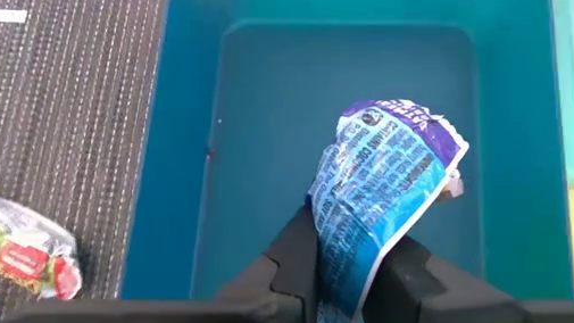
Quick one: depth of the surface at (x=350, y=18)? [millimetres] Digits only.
243

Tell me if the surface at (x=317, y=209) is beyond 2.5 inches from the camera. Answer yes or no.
yes

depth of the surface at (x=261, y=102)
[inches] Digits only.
9.6

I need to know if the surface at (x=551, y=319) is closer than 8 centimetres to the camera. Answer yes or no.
yes

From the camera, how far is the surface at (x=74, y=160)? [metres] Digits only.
0.252

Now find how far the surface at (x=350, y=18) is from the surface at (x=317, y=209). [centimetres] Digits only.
19.3

